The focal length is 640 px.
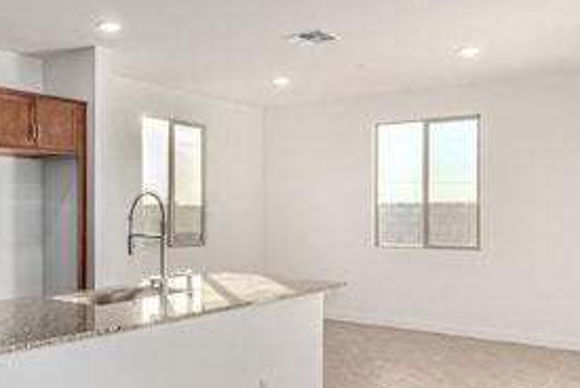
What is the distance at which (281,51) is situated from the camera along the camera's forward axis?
559 centimetres

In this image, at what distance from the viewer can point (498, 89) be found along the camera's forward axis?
23.8 feet

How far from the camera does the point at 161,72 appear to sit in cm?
624

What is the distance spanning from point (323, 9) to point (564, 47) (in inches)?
97.9

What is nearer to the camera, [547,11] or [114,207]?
[547,11]

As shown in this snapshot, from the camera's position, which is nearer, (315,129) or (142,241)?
(142,241)

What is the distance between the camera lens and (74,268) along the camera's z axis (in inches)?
199

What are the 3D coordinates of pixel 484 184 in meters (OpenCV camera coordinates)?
(1.96, -0.09, 7.33)

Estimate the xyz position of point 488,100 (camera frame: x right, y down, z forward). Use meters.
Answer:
(1.99, -0.97, 7.31)

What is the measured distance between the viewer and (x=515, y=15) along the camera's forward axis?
491 cm

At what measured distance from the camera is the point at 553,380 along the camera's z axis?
5.66 metres

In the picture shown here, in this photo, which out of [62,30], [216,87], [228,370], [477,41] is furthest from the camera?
[216,87]

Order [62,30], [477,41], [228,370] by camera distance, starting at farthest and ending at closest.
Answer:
[477,41]
[62,30]
[228,370]

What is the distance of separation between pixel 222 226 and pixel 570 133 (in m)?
3.73

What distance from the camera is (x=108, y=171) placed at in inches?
237

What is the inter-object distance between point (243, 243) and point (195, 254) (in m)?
0.98

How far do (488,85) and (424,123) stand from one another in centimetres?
74

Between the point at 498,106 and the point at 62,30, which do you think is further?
the point at 498,106

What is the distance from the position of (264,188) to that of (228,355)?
5.40 m

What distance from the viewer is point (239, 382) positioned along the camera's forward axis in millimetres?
3374

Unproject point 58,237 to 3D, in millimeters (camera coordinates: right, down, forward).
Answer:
(-1976, 369, 5179)

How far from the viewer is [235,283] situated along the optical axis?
3887mm

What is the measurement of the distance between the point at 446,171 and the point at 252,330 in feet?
15.0
